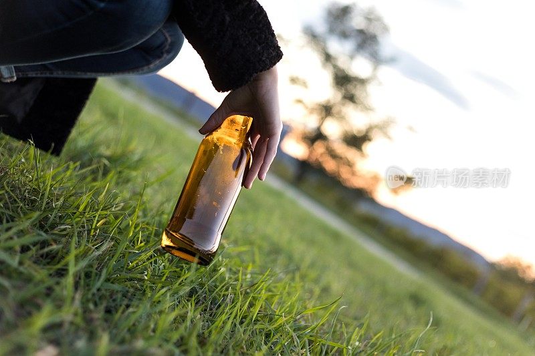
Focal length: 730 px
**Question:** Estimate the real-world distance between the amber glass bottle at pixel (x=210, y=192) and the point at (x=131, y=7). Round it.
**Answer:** 9 in

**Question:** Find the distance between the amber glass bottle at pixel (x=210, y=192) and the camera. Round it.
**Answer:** 35 in

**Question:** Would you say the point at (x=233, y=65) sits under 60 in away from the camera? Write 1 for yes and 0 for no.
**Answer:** 1

